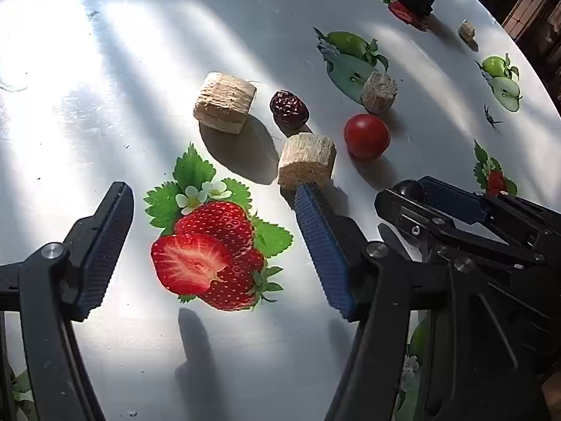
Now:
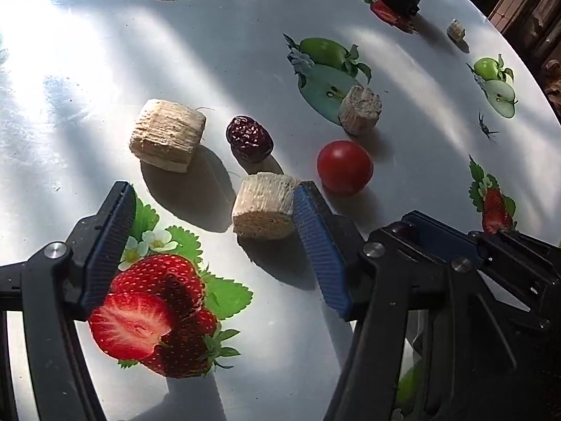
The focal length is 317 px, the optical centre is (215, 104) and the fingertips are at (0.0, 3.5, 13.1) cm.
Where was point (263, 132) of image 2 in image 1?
[301, 103]
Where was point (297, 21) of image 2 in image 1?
[324, 16]
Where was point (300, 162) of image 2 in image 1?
[329, 131]
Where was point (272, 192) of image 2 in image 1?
[311, 147]
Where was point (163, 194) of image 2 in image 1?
[219, 151]
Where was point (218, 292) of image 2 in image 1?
[265, 234]
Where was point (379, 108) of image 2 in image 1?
[394, 90]
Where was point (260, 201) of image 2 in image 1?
[302, 153]
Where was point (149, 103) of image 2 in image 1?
[211, 75]
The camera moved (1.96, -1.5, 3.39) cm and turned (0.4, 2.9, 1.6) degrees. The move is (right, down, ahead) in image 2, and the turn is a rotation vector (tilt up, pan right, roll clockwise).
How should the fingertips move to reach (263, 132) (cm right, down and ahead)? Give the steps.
Same point in image 1: (301, 103)
Lens distortion: small
Corrected for the turn = (301, 103) rotated by (-0.4, -2.9, -1.6) degrees = (284, 103)
Shift in y = 103 - 132 = -29 px
Pixels from centre = 103 - 104 = -1 px
Depth = (focal length · move down - pixels from centre · move ahead) / shift = (317 · (-1.5) - (-1) · 3.39) / (-29) = (-475.5 - (-3.39)) / (-29) = -472.11 / (-29) = 16.3 cm
Right of the camera = (x - centre x) · depth / focal length = (263 - 215) · 16.3 / 317 = 2.5 cm
Down from the camera = (y - centre y) · depth / focal length = (132 - 104) · 16.3 / 317 = 1.4 cm
Offset = (right, down, depth) - fingertips = (2.5, 1.4, 16.3) - (0.0, 3.5, 13.1) = (2.5, -2.1, 3.2) cm
Between the fingers? no
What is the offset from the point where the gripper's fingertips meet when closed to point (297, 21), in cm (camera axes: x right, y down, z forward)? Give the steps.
Same point in image 1: (324, 16)
Lens distortion: small
Corrected for the turn = (324, 16) rotated by (-0.4, -2.9, -1.6) degrees = (304, 17)
Shift in x = 304 - 297 = 7 px, too small to triangulate
Estimated depth ≈ 26.5 cm
Right of the camera ≈ 7.2 cm
Down from the camera ≈ -7.3 cm
Offset = (right, down, depth) - fingertips = (7.2, -7.3, 26.5) - (0.0, 3.5, 13.1) = (7.2, -10.8, 13.4) cm
Between the fingers? no
